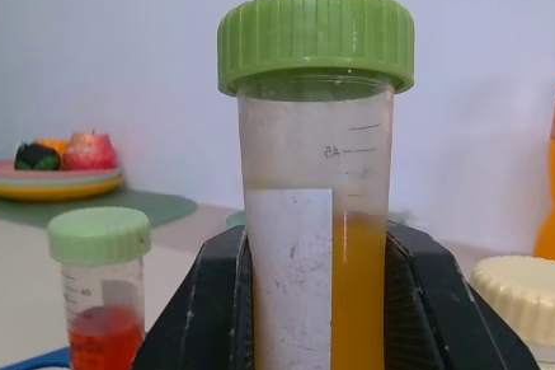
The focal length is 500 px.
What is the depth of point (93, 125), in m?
0.785
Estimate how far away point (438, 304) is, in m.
0.068
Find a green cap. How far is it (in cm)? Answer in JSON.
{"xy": [324, 29], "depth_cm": 7.1}
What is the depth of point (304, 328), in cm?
7.9
